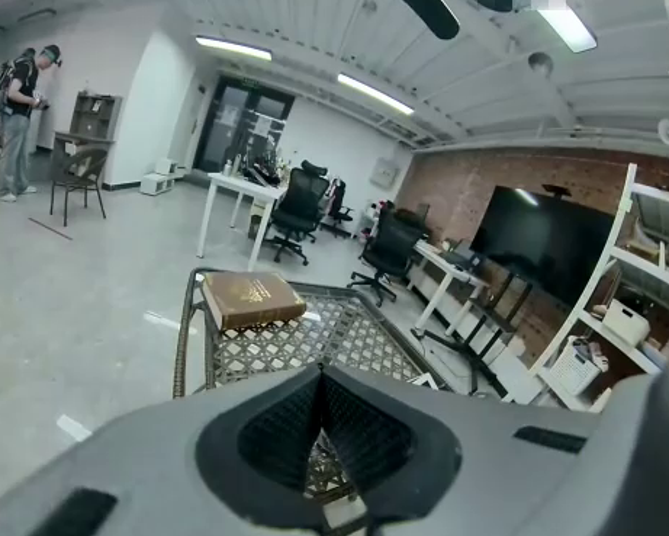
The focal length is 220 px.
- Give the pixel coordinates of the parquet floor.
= can't see any parquet floor
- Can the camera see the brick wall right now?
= yes
